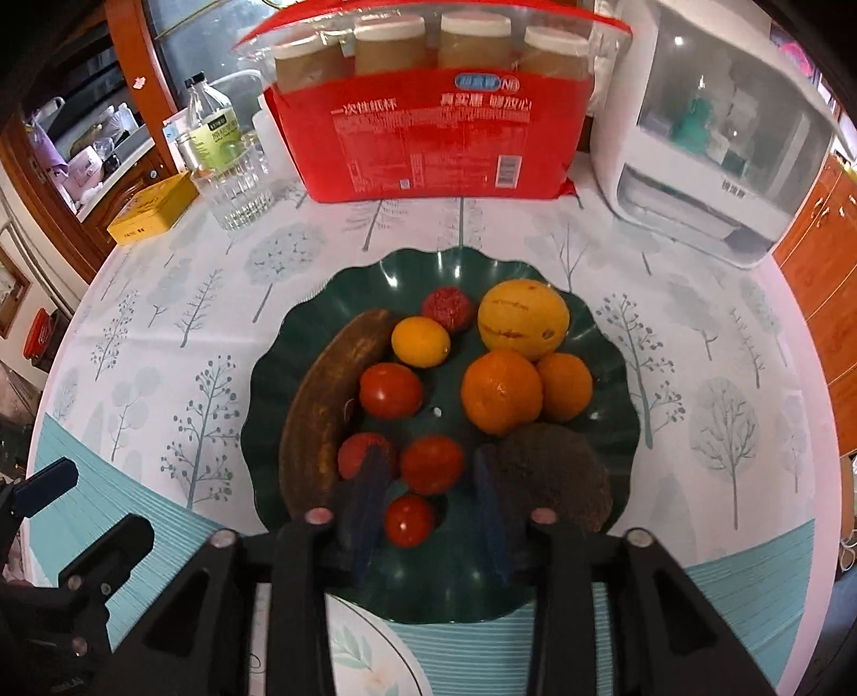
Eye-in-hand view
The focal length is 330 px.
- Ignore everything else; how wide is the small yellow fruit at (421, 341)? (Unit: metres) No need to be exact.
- 0.03 m
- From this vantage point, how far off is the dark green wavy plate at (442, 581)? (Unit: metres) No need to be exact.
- 0.14 m
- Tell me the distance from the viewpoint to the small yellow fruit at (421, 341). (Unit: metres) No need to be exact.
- 0.19 m
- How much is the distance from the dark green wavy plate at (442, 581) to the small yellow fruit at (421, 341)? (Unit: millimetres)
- 134 mm
